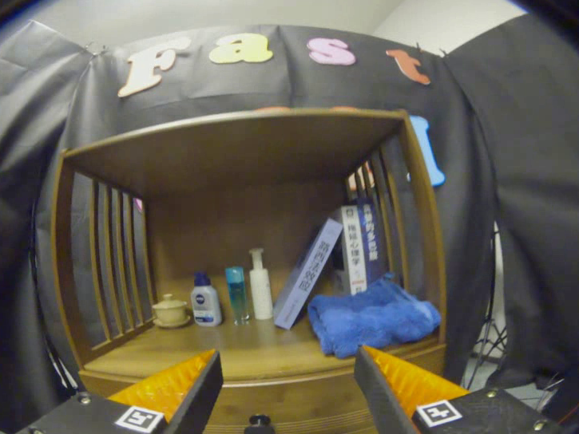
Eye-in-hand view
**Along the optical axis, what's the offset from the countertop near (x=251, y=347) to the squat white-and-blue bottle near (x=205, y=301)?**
About 16.9 centimetres.

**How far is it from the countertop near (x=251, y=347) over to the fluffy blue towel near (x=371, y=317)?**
I get 20.1 centimetres.

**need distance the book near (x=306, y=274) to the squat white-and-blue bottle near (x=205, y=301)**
Approximately 24.3 centimetres.

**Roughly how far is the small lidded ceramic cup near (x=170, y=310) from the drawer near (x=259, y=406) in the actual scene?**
Approximately 35.8 centimetres.

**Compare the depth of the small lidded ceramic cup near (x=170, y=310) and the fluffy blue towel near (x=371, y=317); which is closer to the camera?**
The fluffy blue towel is nearer the lens.

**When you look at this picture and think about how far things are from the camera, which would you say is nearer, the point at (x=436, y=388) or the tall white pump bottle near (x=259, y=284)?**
Pretty sure it's the point at (x=436, y=388).

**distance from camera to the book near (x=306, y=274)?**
I'd say 48.6 centimetres.

